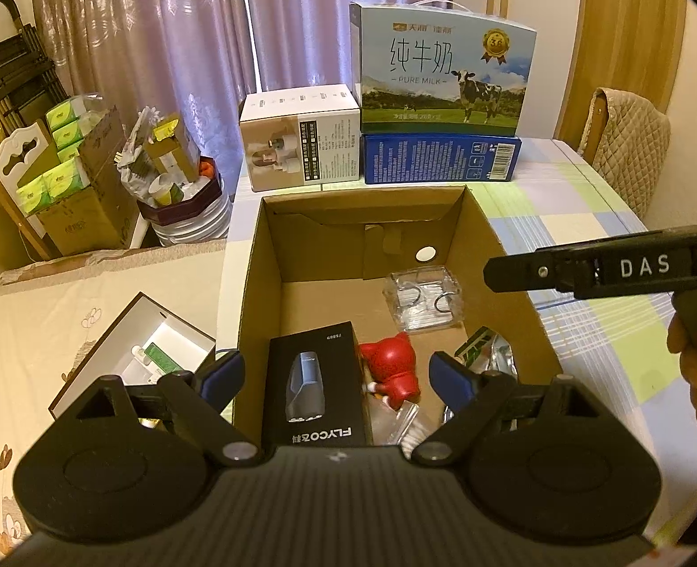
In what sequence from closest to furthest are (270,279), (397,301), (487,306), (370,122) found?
1. (487,306)
2. (270,279)
3. (397,301)
4. (370,122)

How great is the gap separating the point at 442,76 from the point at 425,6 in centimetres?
11.1

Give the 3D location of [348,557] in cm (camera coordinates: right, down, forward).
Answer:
(0.0, 4.0, 3.6)

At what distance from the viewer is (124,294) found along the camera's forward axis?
73.4 centimetres

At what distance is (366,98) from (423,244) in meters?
0.23

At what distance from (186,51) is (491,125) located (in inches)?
51.38

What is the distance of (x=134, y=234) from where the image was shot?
96.1 cm

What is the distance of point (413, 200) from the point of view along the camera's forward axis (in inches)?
12.55

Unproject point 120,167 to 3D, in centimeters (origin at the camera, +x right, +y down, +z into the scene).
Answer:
(-67.0, -33.8, 76.6)

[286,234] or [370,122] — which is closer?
[286,234]

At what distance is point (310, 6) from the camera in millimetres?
990

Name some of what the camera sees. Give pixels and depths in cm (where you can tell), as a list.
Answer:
- red figurine (389,371): 29.5 cm
- black shaver box (314,385): 25.1 cm
- clear plastic case (425,296)
- cardboard box (258,260)

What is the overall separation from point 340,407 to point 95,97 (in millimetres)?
1321

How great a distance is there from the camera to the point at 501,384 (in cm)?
9.0

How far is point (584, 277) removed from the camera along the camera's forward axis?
0.343ft

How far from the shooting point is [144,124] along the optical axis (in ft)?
2.71

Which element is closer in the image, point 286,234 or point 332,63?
point 286,234

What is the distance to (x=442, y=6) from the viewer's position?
98.3cm
